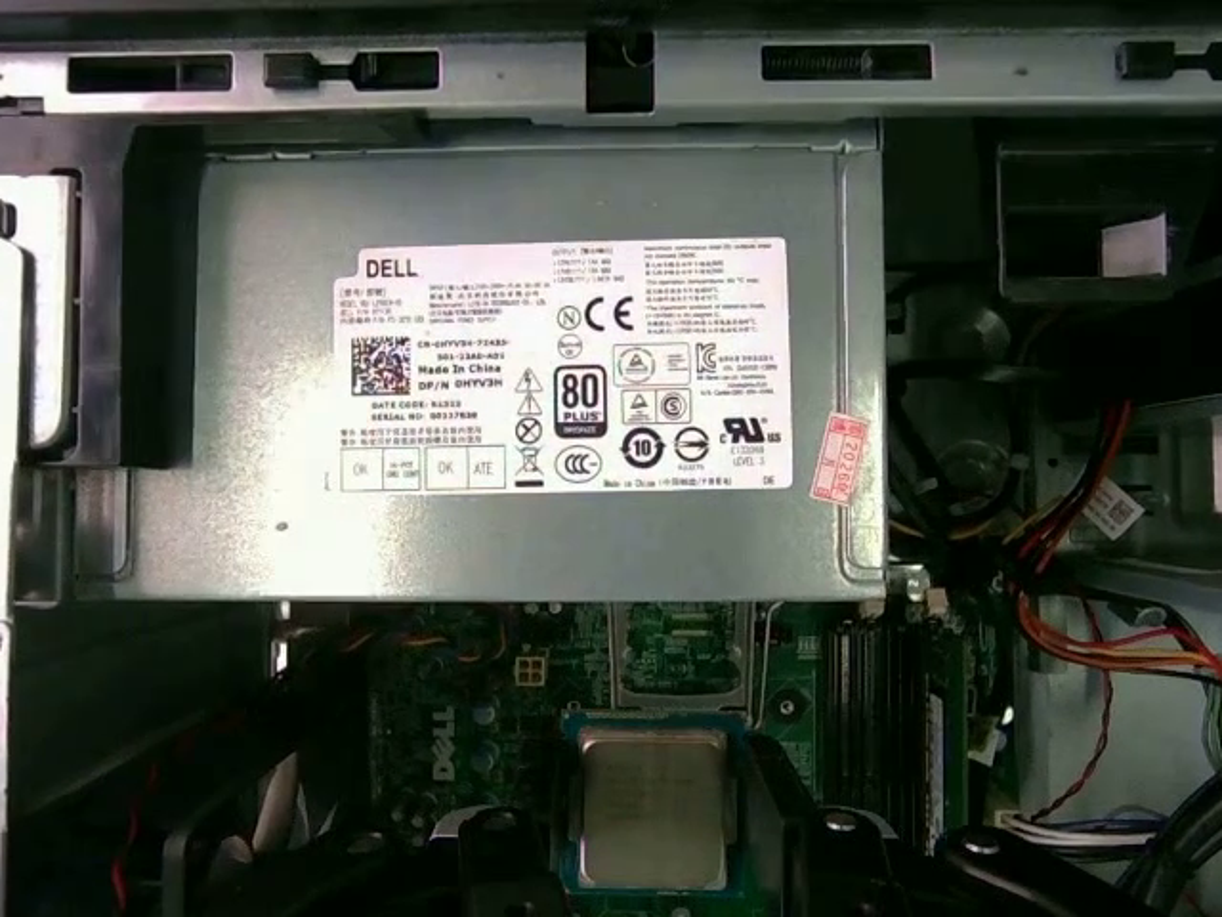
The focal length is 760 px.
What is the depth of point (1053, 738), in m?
0.271
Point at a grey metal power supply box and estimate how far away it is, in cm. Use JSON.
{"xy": [518, 365], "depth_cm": 12.8}
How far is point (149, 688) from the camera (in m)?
0.169
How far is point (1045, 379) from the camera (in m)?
0.211
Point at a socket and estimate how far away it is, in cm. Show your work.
Position in the image: (678, 652)
Edge pixels: (615, 655), (749, 655)
Apparent size = 749 - 615 = 134 px
Real size ≈ 4.6 cm
Distance from the camera = focal length × real size / apparent size = 760 × 4.6 / 134 = 26.1 cm
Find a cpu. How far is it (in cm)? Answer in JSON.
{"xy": [653, 805], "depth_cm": 15.1}
